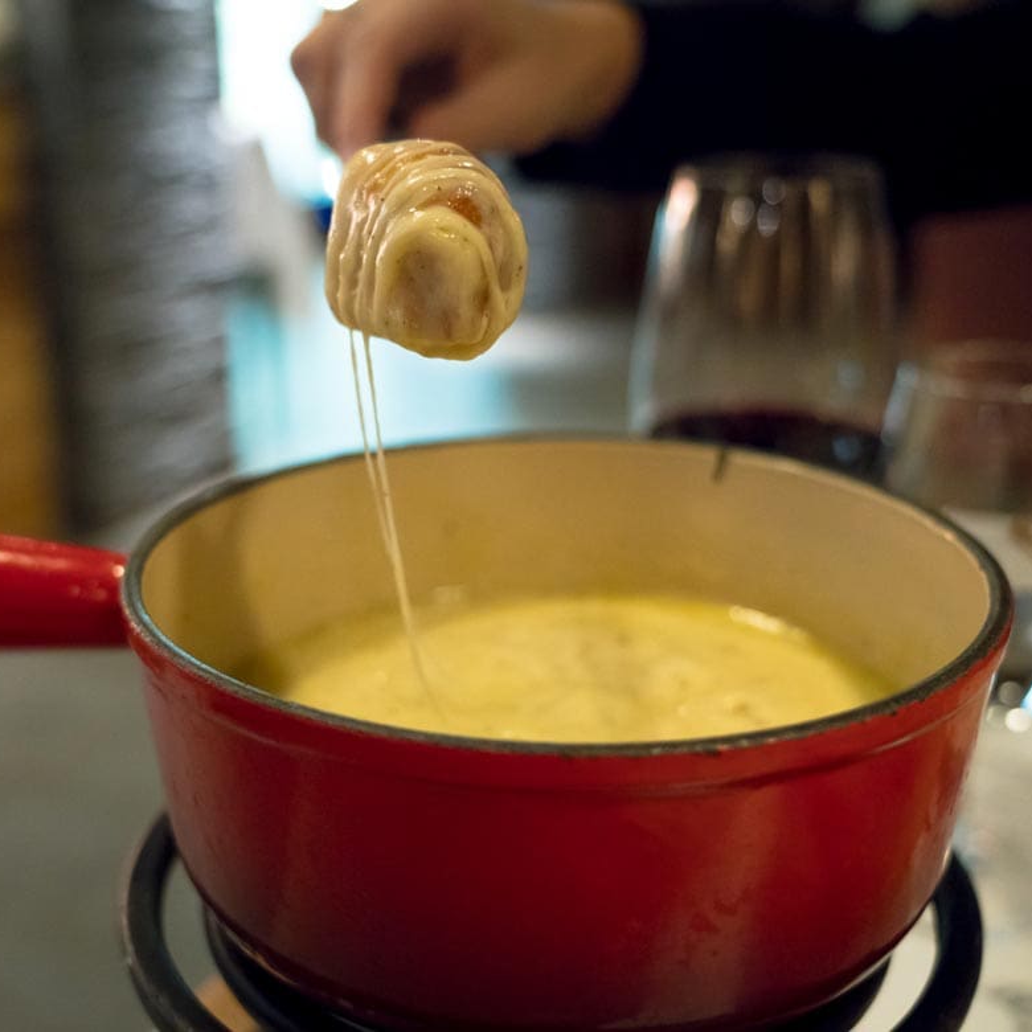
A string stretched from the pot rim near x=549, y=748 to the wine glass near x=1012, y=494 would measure 28.9 centimeters.
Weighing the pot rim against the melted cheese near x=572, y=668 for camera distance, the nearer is the pot rim.
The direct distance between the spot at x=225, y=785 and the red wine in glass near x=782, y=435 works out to 29.2 centimeters.
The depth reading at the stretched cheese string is 49.6 centimeters.
